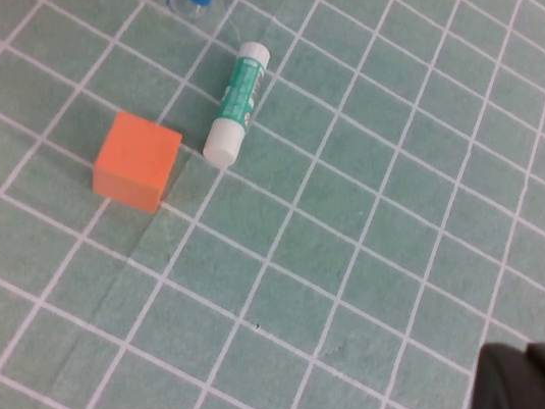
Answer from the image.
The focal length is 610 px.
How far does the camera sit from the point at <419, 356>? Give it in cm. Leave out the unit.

38

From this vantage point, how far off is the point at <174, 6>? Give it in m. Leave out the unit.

0.41

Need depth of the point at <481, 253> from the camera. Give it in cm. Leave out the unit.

42

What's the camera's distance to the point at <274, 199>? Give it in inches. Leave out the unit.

15

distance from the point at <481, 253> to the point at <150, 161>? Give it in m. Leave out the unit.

0.23

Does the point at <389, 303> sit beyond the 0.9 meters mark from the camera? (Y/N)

N.

